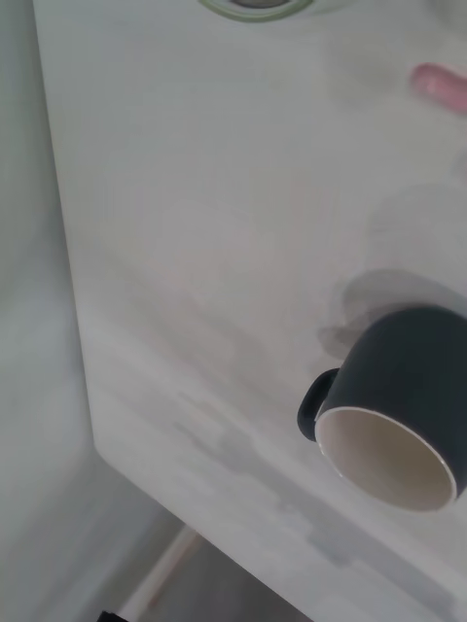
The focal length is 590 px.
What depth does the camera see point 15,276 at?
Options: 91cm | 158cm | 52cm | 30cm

52cm

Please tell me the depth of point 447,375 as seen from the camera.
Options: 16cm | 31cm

31cm

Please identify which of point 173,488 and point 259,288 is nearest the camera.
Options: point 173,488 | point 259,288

point 259,288

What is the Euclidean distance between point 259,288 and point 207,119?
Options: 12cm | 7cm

12cm

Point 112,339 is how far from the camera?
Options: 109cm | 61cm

61cm

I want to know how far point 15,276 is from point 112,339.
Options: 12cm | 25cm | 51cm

12cm

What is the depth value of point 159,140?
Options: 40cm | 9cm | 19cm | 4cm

40cm

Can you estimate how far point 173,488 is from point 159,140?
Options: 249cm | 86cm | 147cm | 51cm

51cm

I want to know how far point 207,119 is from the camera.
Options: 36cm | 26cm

36cm

